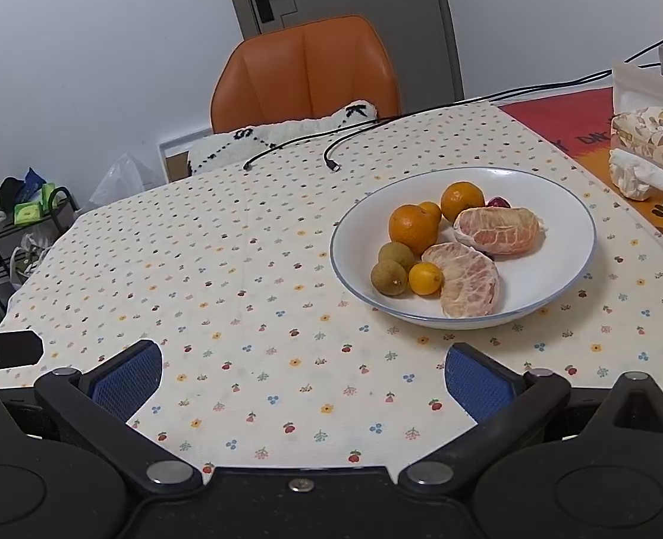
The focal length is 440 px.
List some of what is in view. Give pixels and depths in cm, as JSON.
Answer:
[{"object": "small yellow-orange fruit", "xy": [425, 278], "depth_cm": 31.2}, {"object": "white plate", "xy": [568, 226], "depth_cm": 31.4}, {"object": "dark red fruit", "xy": [497, 201], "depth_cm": 36.4}]

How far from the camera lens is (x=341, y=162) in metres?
0.585

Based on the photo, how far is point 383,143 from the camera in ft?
2.001

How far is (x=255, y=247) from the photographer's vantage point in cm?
44.7

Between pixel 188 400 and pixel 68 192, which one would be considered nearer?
pixel 188 400

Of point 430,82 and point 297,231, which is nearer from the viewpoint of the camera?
point 297,231

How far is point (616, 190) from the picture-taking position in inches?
15.13

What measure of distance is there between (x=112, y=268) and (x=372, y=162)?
35.1cm

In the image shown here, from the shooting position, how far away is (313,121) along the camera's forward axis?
3.209 feet

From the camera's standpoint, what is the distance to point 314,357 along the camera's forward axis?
308 millimetres

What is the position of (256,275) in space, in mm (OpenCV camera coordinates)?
(-69, 6, 406)

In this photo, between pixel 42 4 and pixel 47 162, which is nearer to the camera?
pixel 42 4

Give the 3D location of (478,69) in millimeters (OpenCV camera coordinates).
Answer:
(610, -797, 1609)

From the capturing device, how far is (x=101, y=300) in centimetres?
42.8

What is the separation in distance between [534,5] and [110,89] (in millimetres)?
1658

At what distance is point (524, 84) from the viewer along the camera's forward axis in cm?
131.1

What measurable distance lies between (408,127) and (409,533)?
0.647 m

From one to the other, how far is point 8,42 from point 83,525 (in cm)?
218.5
